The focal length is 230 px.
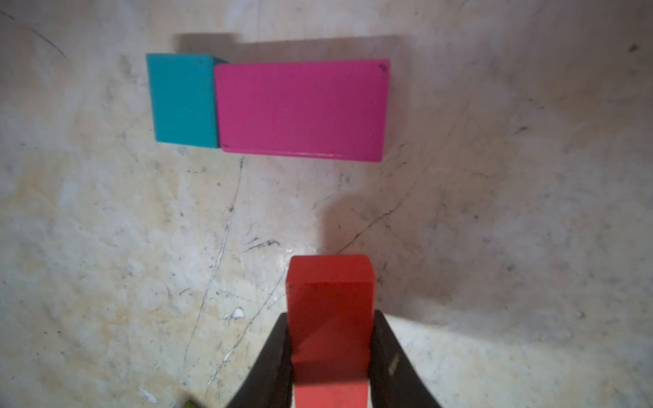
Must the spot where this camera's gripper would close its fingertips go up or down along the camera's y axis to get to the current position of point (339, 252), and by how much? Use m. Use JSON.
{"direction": "up", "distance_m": 0.029}

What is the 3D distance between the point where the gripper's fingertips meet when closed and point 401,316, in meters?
0.035

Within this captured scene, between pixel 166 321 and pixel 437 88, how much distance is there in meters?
0.187

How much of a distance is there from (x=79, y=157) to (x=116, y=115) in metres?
0.040

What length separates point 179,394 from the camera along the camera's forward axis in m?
0.157

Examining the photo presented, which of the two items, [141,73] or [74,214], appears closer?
[141,73]

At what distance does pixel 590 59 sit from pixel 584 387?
0.115 m

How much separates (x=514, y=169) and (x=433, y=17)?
56mm

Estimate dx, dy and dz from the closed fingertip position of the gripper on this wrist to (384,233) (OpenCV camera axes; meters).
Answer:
(0.024, -0.038, 0.003)

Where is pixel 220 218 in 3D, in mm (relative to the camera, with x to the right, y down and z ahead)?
(-54, 8, 116)

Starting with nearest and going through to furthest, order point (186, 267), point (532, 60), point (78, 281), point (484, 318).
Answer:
point (532, 60) < point (484, 318) < point (186, 267) < point (78, 281)

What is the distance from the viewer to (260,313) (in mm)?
124

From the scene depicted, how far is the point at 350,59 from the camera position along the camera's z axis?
0.085m

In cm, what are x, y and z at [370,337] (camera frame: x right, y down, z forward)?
(1.6, 4.7, 8.6)

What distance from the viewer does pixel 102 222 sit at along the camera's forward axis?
13.7cm

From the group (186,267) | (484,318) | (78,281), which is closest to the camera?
(484,318)

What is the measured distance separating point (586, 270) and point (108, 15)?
0.222 m

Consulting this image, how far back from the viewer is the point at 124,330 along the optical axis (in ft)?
0.510

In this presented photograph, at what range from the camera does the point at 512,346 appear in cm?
9.6

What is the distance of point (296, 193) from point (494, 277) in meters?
0.087

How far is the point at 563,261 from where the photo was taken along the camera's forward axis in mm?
84

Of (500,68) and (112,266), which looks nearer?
(500,68)

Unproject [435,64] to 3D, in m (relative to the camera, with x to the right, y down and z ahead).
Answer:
(0.038, -0.045, 0.080)

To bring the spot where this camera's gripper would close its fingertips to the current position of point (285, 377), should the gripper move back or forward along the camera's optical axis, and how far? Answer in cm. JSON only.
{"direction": "back", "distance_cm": 1.8}

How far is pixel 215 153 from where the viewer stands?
0.108 metres

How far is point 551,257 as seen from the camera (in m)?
0.085
